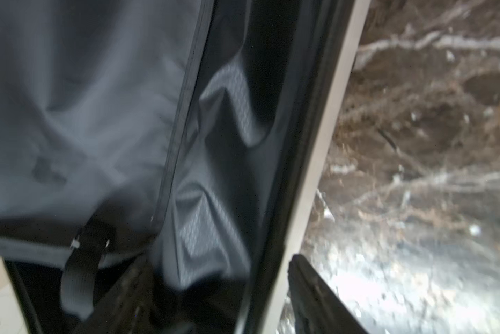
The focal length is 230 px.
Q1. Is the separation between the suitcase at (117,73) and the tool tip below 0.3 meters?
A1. Yes

